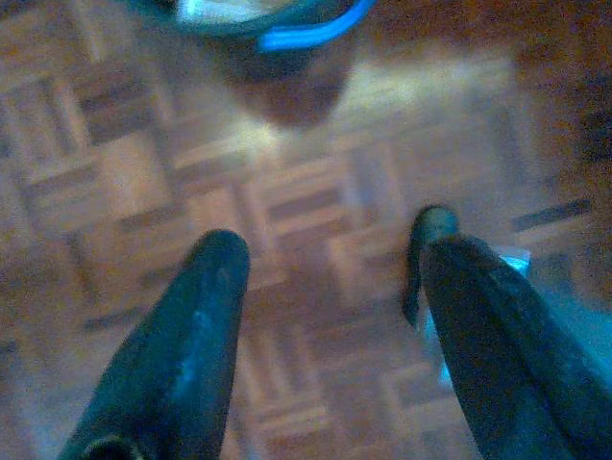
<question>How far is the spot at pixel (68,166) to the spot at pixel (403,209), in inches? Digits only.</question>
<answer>22.6</answer>
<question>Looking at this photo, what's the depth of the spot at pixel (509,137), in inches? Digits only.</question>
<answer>23.7</answer>
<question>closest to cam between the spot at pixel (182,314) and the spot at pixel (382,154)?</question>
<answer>spot at pixel (182,314)</answer>
